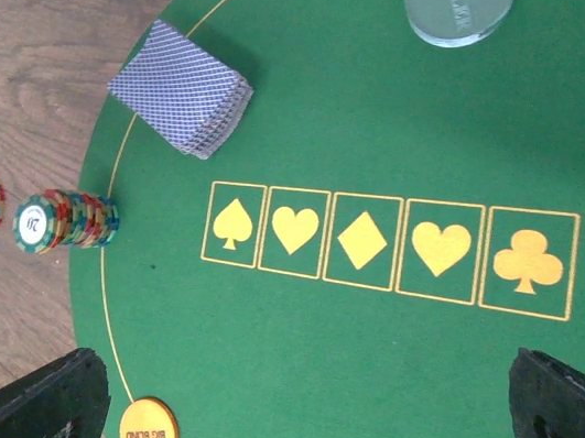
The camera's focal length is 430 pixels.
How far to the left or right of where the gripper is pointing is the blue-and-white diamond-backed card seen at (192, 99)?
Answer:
0.077 meters to the left
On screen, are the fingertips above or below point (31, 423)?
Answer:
above
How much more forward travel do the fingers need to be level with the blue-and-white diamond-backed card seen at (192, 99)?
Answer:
about 0.219 meters
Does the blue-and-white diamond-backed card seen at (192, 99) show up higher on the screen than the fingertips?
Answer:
yes
